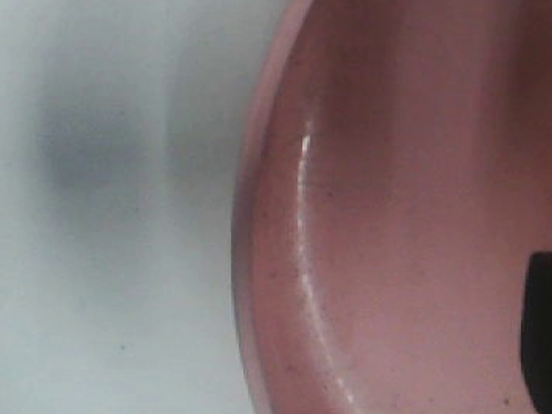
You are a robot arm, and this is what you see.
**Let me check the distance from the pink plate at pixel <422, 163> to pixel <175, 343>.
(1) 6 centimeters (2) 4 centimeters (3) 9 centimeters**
(1) 6 centimeters

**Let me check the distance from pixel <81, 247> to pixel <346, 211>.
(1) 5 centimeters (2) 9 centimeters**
(1) 5 centimeters

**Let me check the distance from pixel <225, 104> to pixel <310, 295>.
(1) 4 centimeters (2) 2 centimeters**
(1) 4 centimeters

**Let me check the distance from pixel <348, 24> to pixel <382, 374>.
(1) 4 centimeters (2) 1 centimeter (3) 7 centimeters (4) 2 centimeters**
(3) 7 centimeters

